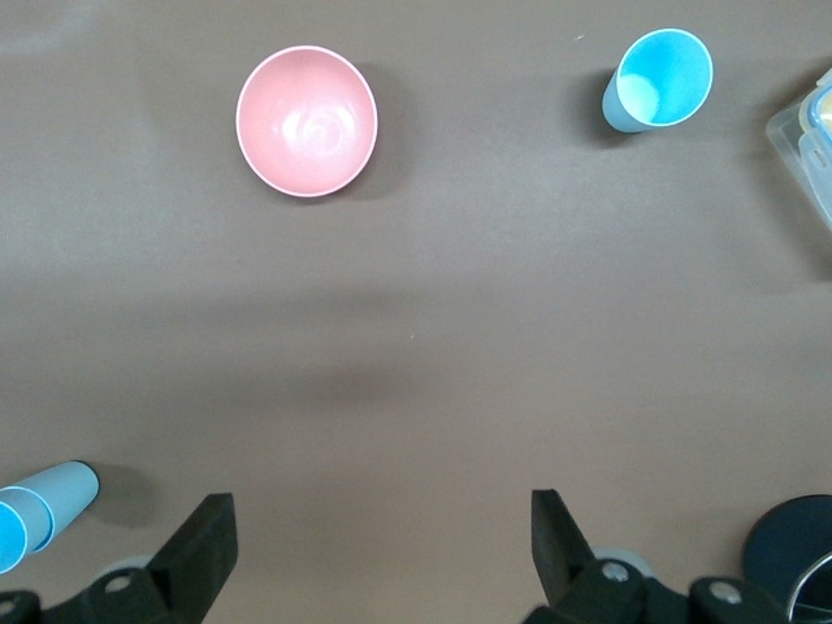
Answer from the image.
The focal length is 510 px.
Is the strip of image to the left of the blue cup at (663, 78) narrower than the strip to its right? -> no
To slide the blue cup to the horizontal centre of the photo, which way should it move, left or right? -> left
